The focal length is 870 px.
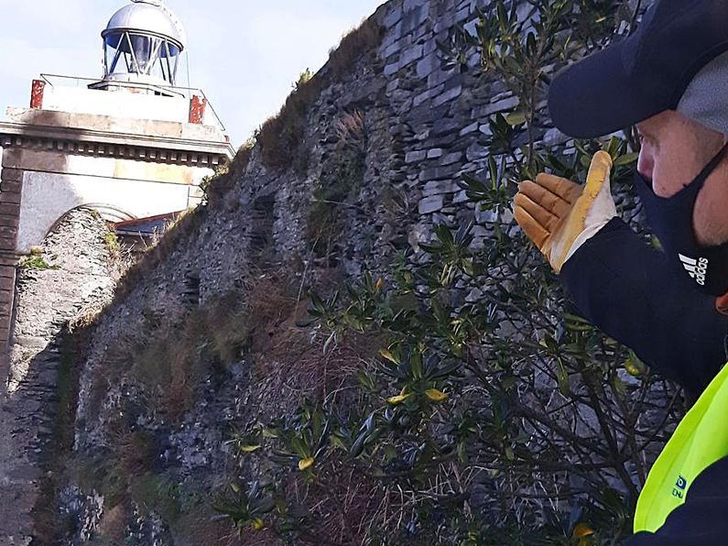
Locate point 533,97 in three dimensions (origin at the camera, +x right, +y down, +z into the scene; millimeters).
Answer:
(630, -655, 3307)

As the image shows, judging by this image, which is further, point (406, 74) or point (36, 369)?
point (36, 369)

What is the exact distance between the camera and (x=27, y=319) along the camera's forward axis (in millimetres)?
16068

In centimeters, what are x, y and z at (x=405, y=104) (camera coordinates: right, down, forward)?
(34, -139, 723)

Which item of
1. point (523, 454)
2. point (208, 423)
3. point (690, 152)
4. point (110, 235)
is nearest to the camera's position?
point (690, 152)

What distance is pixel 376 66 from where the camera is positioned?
7920 millimetres

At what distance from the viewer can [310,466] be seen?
319cm

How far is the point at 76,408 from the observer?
15.1 metres

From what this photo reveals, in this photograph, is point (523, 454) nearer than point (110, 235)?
Yes

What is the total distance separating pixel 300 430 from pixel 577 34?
6.23 ft

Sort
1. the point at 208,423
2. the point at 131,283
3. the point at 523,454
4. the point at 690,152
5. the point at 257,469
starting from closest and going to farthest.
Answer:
the point at 690,152 < the point at 523,454 < the point at 257,469 < the point at 208,423 < the point at 131,283

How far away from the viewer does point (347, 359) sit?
616 centimetres

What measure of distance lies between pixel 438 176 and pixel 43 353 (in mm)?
11718

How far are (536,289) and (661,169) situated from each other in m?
2.03

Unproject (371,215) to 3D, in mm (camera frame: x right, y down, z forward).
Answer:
(59, -488, 7439)

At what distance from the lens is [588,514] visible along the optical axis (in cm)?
278

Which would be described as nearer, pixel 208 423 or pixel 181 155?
pixel 208 423

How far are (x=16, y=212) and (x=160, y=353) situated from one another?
7113mm

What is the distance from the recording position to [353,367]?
603 cm

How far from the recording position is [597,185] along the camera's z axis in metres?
2.06

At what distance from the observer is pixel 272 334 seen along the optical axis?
27.5ft

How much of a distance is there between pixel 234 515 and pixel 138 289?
10780 mm

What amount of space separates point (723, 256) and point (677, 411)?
2.31 metres
